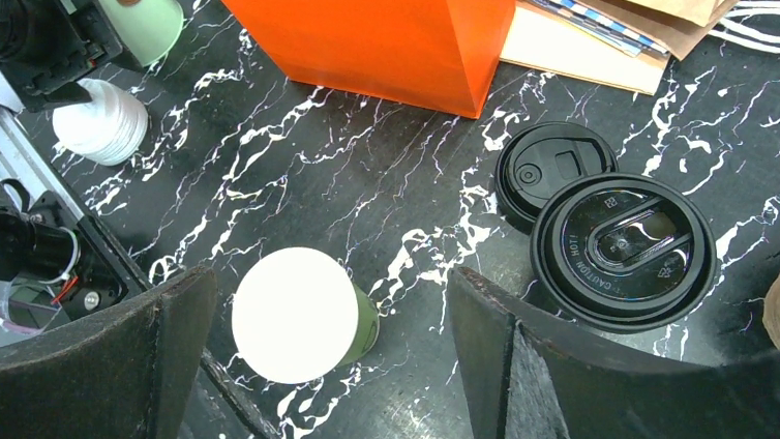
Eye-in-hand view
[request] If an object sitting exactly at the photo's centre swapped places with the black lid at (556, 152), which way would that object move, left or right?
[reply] Right
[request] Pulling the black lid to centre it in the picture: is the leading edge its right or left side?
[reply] Left
